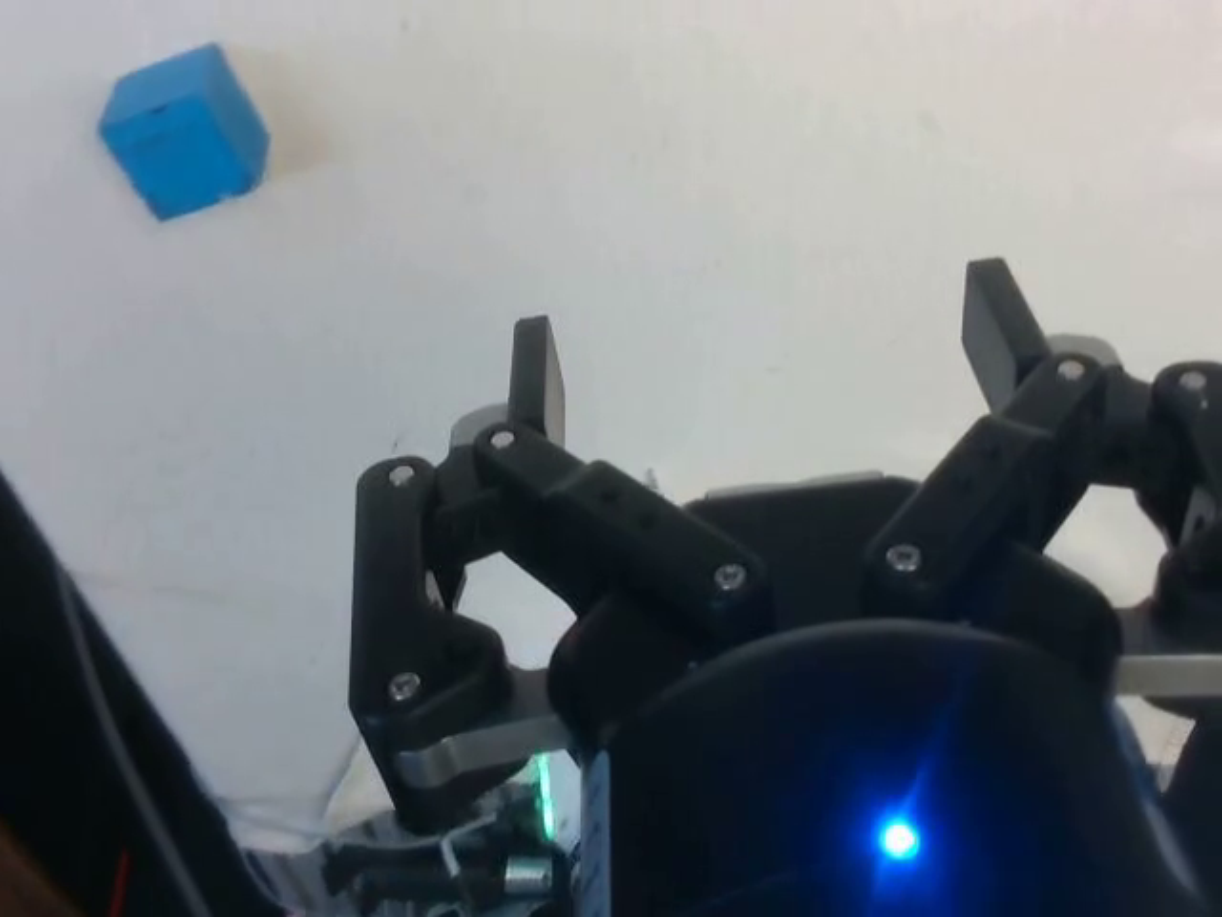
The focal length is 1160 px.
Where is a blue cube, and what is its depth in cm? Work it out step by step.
Pixel: (184, 130)
Opposite edges: (149, 65), (218, 201)
Size in the image = √((218 − 149)² + (201 − 65)²) = 153 px
Actual size ≈ 6.7 cm
Depth = focal length × actual size / size in the image = 1160 × 6.7 / 153 = 50.8 cm
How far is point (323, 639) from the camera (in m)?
0.813
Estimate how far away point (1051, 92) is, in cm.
57.7
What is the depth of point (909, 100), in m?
0.573
